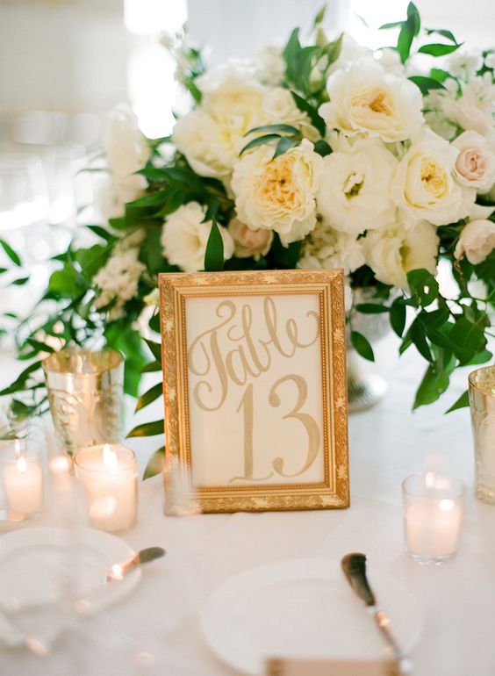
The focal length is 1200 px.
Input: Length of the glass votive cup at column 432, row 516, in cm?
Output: roughly 7.0 centimetres
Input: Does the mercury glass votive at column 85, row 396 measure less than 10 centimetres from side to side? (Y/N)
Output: Y
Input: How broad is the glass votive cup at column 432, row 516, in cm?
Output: roughly 4.4 centimetres
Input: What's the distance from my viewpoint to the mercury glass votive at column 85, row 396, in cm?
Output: roughly 106.3 centimetres
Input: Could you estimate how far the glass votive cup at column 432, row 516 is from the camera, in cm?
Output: roughly 91.5 centimetres
